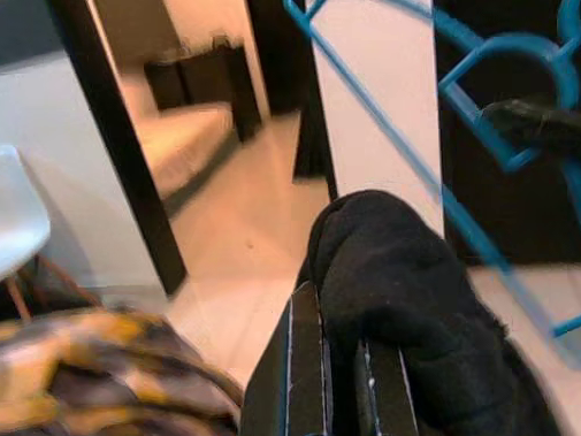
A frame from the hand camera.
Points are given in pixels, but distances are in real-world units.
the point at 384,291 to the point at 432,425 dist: 2 centimeters
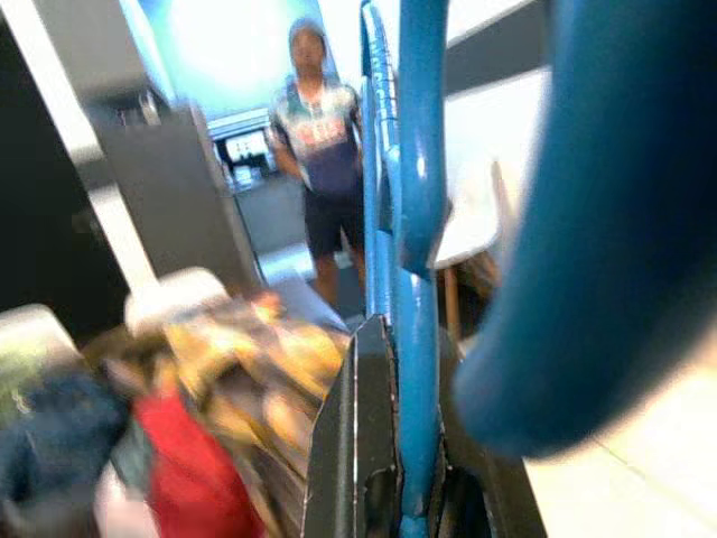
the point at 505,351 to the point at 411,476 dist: 3 centimeters
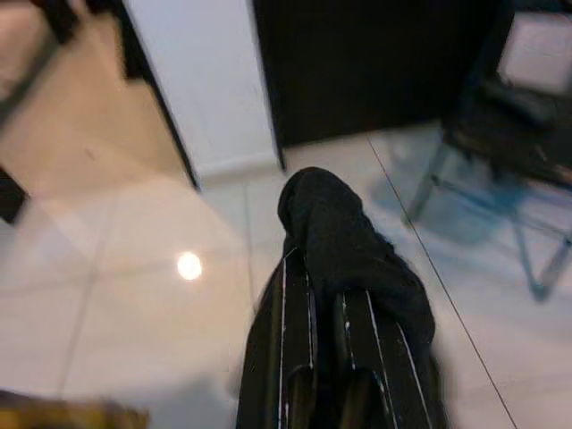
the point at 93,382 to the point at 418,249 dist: 90 centimeters
